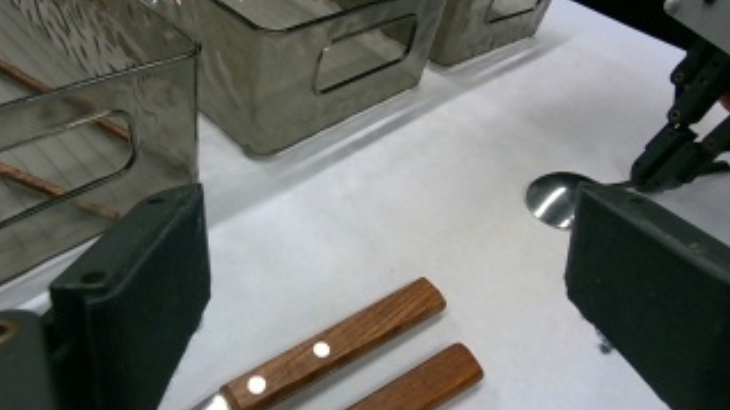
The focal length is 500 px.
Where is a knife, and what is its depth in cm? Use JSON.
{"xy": [323, 353], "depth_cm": 18.0}
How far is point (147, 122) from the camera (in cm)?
19.3
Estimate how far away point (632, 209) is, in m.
0.083
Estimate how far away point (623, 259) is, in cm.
8.1
